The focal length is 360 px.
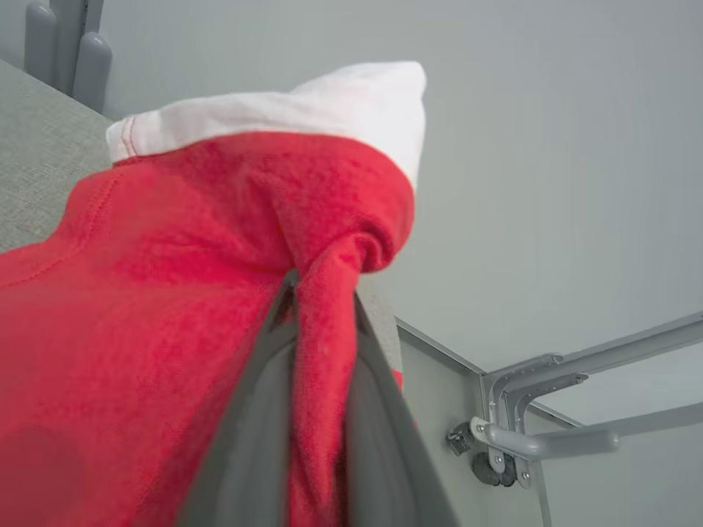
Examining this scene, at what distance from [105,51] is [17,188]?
376mm

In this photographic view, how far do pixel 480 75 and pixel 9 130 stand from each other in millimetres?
453

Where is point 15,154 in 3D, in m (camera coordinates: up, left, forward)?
(0.059, 0.182, 0.175)

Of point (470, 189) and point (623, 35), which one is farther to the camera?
point (470, 189)

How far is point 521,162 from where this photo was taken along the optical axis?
1.674 ft

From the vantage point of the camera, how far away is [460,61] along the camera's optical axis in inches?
16.70

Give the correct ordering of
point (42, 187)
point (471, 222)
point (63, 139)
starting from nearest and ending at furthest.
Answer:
point (42, 187), point (63, 139), point (471, 222)

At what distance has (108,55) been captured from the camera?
0.429m

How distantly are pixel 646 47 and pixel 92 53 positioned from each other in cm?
64.7

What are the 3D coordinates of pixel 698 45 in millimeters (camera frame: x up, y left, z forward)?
(216, -344, 361)

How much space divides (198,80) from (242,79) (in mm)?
60

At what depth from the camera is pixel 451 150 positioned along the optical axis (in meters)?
0.508

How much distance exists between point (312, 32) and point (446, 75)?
0.543ft

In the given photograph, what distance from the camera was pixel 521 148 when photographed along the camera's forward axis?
1.629 feet

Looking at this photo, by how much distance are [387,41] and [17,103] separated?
1.184ft

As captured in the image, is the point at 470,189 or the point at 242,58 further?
the point at 470,189

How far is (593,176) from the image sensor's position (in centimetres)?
49.0

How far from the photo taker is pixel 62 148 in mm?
197

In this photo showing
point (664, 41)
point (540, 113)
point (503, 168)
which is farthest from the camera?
point (503, 168)

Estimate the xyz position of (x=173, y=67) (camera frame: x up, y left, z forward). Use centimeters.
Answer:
(25.4, 22.9, 43.9)

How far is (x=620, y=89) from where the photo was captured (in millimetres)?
422

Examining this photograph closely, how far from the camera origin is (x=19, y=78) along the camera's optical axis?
206mm

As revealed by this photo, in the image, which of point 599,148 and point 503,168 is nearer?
point 599,148
